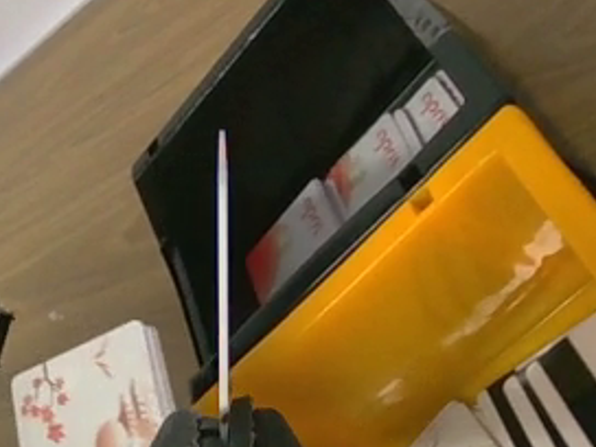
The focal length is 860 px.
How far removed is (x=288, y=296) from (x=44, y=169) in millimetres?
401

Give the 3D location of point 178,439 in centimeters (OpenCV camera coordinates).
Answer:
(-1.2, 2.1, 8.5)

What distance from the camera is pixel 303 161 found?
1.232 ft

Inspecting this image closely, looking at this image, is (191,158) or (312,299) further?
(191,158)

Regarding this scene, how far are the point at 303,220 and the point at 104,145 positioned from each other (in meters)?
0.231

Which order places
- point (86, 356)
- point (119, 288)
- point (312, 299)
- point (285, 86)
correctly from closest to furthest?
point (86, 356) < point (312, 299) < point (285, 86) < point (119, 288)

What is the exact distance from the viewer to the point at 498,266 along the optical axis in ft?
0.838

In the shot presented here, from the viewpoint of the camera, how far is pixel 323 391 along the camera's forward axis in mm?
282

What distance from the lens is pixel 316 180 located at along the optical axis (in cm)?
37.6

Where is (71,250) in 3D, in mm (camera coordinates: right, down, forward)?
(-147, 18, 548)

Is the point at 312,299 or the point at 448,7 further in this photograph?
the point at 448,7

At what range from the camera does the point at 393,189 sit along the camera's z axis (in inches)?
9.67

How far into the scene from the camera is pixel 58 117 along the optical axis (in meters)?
0.629

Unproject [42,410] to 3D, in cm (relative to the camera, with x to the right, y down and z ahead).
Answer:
(-7.1, 5.2, 23.8)

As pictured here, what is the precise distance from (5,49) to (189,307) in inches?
19.05

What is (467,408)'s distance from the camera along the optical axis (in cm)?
29.3

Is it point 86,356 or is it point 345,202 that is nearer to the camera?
point 86,356

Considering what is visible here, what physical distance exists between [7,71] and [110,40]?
20.0 centimetres

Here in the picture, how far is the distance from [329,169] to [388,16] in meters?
0.076

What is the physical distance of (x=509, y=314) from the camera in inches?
10.81

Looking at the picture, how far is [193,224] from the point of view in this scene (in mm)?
381

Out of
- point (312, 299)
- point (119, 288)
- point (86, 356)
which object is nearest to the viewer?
point (86, 356)

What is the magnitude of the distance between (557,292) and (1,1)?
565mm
